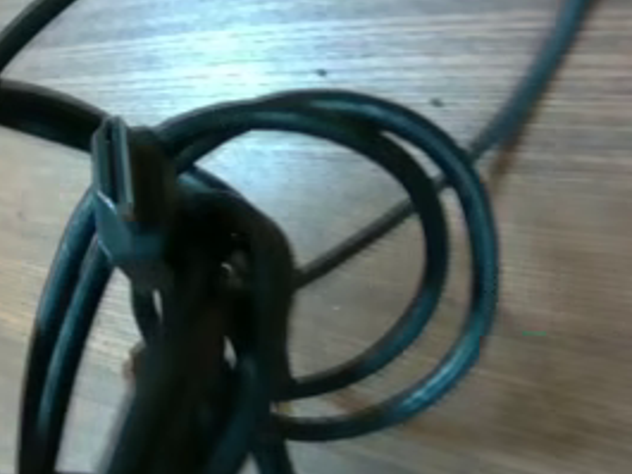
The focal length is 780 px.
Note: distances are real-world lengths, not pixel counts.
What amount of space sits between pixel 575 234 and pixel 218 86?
142 millimetres

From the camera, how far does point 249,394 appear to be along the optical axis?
11.7 centimetres

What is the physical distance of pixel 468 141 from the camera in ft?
0.877

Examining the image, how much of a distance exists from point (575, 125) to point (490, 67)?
0.106 feet

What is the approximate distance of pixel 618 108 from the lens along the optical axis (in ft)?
0.817

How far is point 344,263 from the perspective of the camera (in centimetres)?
28.6

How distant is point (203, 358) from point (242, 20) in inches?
8.58

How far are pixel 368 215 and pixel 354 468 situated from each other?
0.301 feet

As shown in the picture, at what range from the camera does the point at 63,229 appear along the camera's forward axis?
348 mm

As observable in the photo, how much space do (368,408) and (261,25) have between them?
0.148m

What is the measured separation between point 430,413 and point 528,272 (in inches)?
2.24

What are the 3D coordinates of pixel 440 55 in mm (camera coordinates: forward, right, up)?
(272, 39, 59)

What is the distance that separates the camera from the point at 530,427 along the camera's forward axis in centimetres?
25.8

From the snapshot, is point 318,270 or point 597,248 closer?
point 597,248

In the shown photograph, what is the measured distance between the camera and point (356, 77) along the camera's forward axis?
28.5cm

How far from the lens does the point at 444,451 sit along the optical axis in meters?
0.270

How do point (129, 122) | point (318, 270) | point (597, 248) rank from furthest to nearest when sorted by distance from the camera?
point (129, 122) → point (318, 270) → point (597, 248)

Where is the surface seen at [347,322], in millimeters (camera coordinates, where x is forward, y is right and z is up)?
(285, 10, -31)

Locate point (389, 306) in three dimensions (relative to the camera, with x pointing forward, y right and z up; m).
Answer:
(0.278, 0.025, -0.025)

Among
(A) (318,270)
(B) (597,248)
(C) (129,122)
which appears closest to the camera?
(B) (597,248)

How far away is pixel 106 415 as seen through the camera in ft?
1.102

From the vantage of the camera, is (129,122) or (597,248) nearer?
(597,248)
